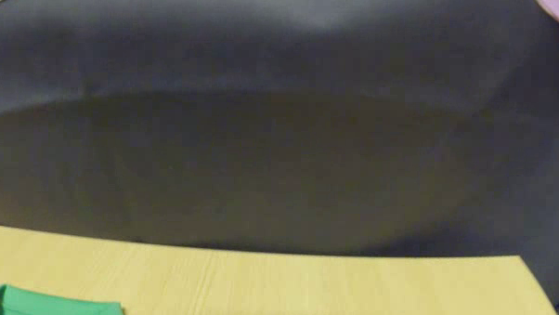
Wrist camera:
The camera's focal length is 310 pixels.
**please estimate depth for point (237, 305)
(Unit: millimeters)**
221 millimeters

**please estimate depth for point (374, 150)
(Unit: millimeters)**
255 millimeters

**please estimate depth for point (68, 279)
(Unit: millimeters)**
220 millimeters

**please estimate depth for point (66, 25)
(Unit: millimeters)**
193 millimeters

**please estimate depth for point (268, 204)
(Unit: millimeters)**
278 millimeters

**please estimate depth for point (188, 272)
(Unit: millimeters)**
255 millimeters

